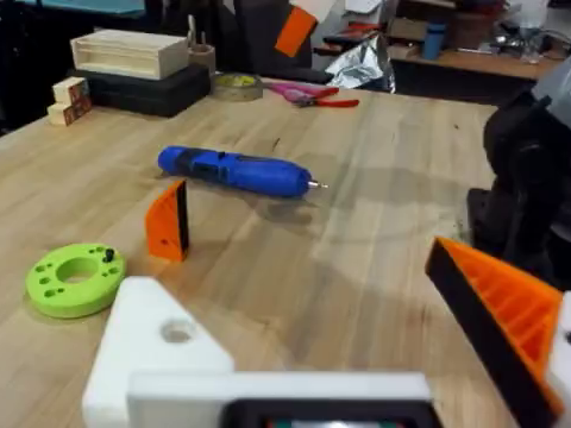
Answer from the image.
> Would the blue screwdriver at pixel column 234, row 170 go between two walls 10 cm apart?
Yep
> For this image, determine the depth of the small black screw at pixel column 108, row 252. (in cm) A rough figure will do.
41 cm
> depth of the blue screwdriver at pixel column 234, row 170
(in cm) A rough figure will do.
54 cm
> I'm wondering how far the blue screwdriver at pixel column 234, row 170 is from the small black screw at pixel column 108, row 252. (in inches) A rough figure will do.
8 in
